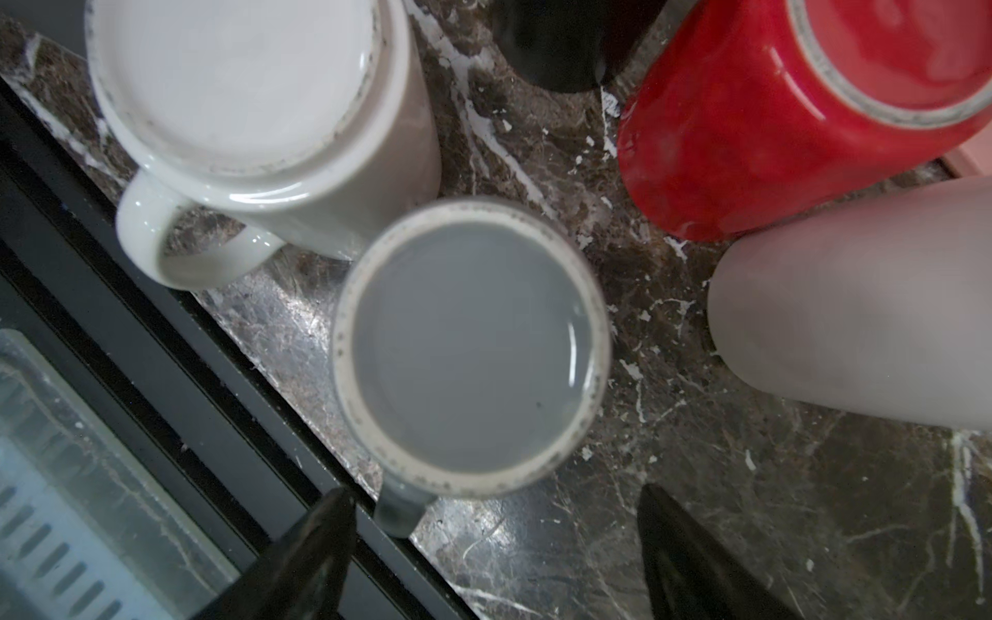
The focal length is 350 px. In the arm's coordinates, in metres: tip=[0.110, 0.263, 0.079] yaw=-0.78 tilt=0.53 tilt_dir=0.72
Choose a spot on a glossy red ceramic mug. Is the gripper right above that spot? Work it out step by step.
Glossy red ceramic mug: pixel (793, 99)
Going straight down, the gripper lands at: (490, 431)
Error right in the picture ≈ 0.078 m
Error up in the picture ≈ 0.102 m
Picture right, in the arm's axes = (cos(yaw), sin(yaw)) = (cos(-0.78), sin(-0.78)) = (0.711, -0.703)
Picture up, in the arm's axes = (-sin(yaw), cos(yaw)) = (0.703, 0.711)
Move = error right × picture right + error up × picture up = 0.078 × (0.711, -0.703) + 0.102 × (0.703, 0.711) = (0.127, 0.018) m
New position = tip + move = (0.110, 0.263) + (0.127, 0.018) = (0.237, 0.281) m
Distance to move = √(0.127² + 0.018²) = 0.128 m
Lined up (within 0.02 m)? 0.128 ≥ 0.02, so no
